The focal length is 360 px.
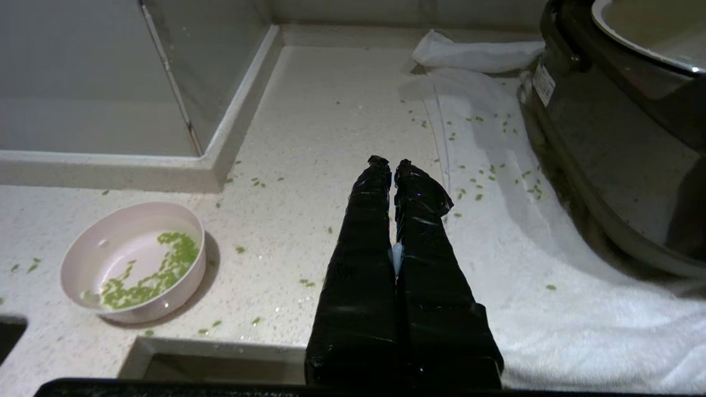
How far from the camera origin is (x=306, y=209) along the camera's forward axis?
0.415 meters

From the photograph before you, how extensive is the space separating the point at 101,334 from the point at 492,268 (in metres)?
0.366

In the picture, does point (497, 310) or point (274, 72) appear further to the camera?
point (274, 72)

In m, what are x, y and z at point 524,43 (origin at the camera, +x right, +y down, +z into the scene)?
(0.291, -0.285, 0.645)

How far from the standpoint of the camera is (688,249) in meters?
0.305

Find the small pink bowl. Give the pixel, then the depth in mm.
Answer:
(83,248), 325 mm

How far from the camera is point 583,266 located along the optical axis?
1.205ft

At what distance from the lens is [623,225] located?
1.109 ft

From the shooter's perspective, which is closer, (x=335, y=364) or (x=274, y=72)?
(x=335, y=364)

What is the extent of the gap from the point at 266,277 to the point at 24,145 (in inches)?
12.68

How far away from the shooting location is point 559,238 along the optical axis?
391 mm

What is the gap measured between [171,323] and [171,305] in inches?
0.73

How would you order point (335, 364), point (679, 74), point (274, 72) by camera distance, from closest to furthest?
point (335, 364) < point (679, 74) < point (274, 72)

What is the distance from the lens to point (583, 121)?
14.37 inches

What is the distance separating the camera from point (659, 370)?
300 millimetres

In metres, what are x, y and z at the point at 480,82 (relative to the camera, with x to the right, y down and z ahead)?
(0.199, -0.200, 0.601)

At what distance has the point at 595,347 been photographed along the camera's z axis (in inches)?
12.13

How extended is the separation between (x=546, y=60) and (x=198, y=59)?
15.65 inches
